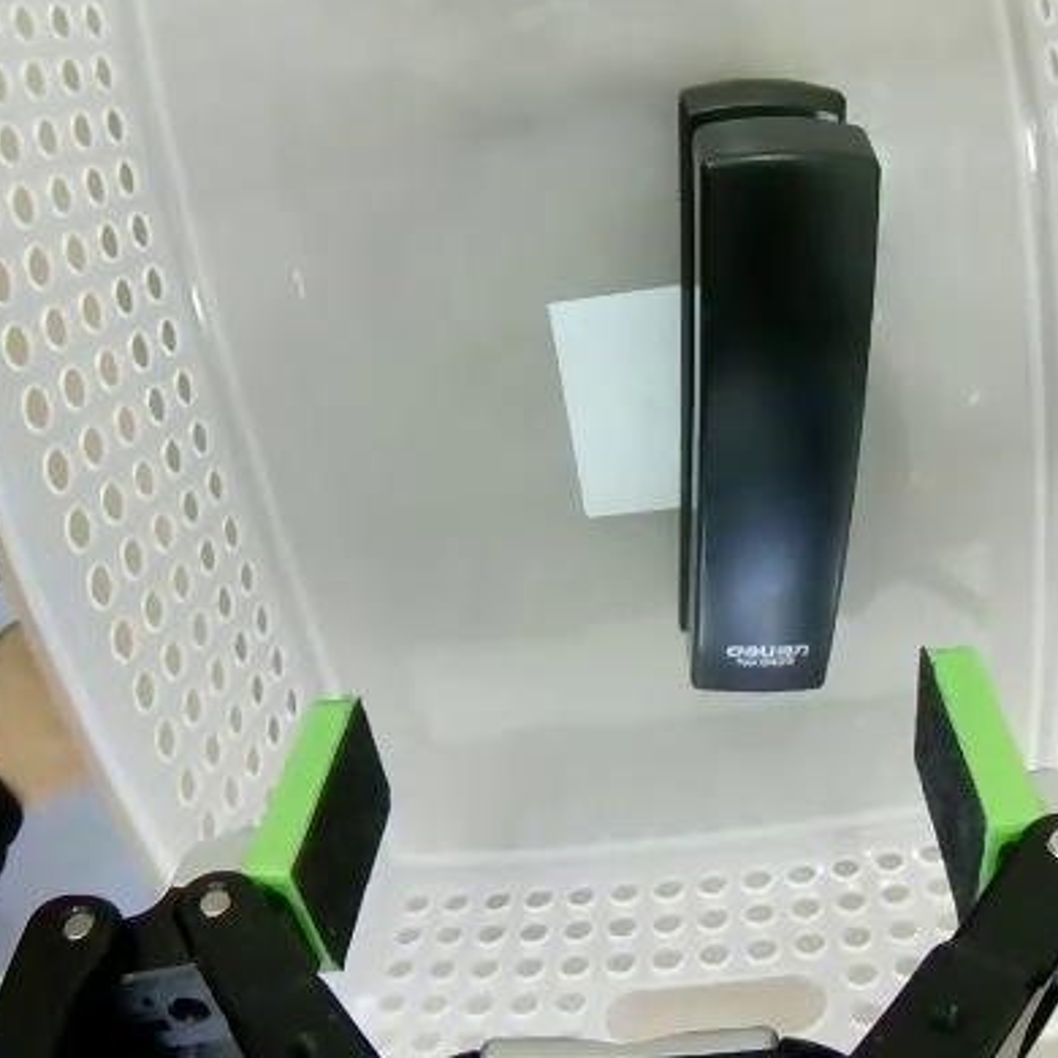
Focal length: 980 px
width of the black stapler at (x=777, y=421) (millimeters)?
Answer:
Probably around 31 millimeters.
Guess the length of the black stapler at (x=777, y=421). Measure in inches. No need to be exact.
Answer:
It comes to about 5 inches.
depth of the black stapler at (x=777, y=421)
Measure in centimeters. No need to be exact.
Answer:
It's about 16 centimeters away.
